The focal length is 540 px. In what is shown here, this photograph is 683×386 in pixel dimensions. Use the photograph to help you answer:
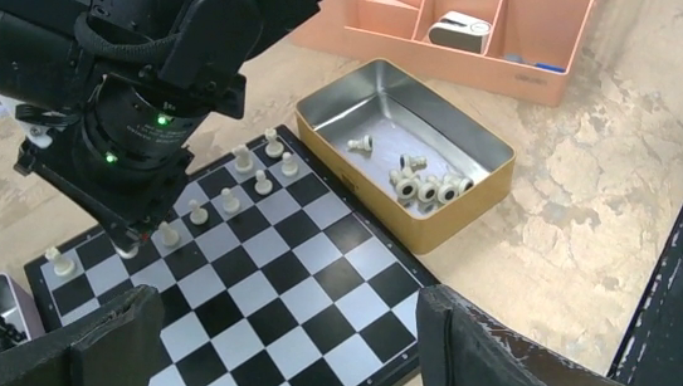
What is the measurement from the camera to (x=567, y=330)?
408 millimetres

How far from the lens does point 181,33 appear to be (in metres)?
0.24

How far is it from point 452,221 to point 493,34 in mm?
227

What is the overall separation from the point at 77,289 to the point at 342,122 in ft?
0.99

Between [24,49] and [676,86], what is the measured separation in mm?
587

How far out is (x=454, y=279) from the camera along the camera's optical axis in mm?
445

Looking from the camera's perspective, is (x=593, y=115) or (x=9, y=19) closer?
(x=9, y=19)

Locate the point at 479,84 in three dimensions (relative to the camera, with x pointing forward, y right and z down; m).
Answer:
(0.586, 0.147, -0.115)

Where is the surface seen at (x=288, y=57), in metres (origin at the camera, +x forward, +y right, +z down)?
(0.663, -0.065, -0.165)

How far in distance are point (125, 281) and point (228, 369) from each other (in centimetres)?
12.9

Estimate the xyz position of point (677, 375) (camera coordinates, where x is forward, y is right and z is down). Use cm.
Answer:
(37.5, 23.2, 12.6)

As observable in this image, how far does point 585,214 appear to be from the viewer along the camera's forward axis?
0.47m

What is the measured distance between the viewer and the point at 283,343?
0.40 meters

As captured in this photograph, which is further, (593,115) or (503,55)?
(503,55)

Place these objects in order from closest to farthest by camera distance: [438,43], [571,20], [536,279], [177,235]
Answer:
[536,279] → [177,235] → [571,20] → [438,43]

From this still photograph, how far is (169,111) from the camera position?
0.28m

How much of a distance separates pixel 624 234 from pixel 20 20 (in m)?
0.45

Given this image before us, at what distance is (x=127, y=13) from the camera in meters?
0.25

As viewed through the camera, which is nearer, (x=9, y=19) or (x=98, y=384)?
(x=98, y=384)

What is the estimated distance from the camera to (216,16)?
0.780 feet

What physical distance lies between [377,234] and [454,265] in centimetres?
6.9

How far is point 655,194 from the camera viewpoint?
481 mm

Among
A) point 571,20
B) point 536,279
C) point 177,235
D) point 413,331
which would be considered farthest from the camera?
point 571,20
